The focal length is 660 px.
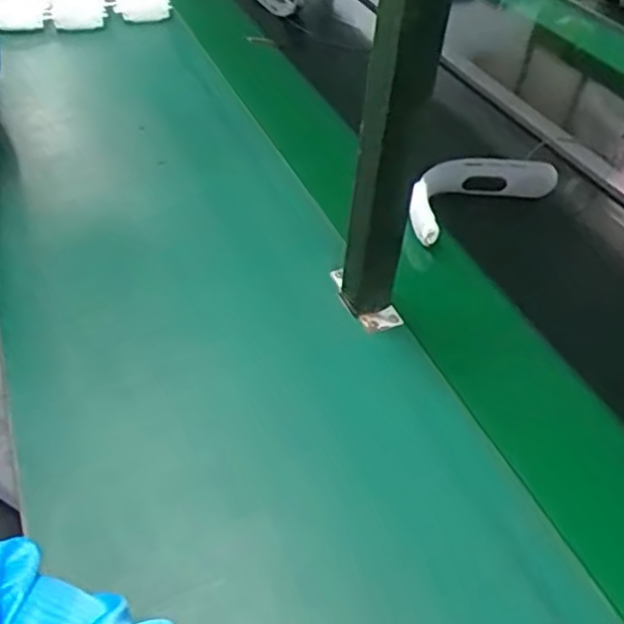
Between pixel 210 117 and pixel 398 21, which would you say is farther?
pixel 210 117

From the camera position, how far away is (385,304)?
0.715 m

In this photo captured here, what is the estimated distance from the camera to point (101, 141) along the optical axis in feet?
3.249

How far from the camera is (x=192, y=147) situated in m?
1.016

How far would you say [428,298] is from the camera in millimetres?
761

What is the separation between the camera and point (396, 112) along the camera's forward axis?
56.2 centimetres

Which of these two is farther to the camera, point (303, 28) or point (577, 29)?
point (577, 29)

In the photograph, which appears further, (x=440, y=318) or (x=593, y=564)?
(x=440, y=318)

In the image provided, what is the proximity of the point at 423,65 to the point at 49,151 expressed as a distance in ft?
2.083

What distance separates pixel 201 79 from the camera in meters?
1.077

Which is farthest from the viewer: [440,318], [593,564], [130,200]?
[130,200]

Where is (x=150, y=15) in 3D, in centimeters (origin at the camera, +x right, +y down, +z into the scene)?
(-32.0, -58.5, 131.0)

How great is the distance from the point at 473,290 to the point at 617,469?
22.6cm

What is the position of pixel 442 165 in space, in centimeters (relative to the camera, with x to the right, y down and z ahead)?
(17.0, -19.1, 87.0)

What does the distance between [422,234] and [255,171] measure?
0.344 meters

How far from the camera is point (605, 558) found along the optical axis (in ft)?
1.884

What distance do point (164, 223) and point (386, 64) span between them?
58.2 cm

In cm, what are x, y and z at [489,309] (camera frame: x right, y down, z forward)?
(17.5, -0.2, 65.3)

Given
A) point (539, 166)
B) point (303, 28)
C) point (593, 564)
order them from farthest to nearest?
point (303, 28) > point (539, 166) > point (593, 564)

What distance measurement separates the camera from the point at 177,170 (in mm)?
1017

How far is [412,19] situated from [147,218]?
0.611 metres

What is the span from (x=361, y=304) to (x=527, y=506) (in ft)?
0.900

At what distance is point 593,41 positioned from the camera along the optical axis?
63.86 inches
